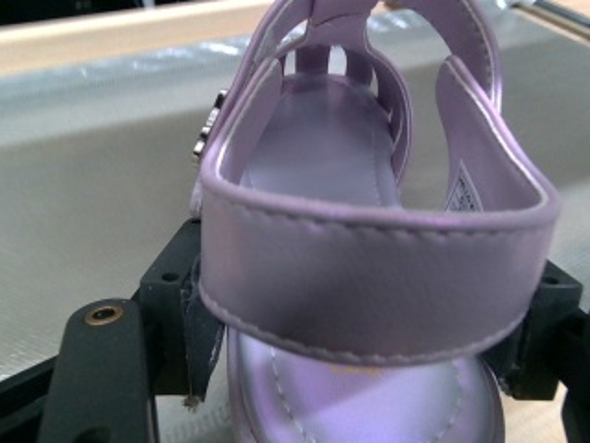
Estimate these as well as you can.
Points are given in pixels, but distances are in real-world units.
Between the spot at (106, 141) and the spot at (544, 26), what's the distance? No need to be exact.
33 centimeters.

From this vantage point, how far off is the spot at (544, 26)? No need to be exact.
31 centimeters.

So how far is the spot at (542, 48) from the spot at (432, 45)? No need to be exact.
8 centimeters.

Is the spot at (542, 48) less than 40 centimeters from the camera?
Yep.

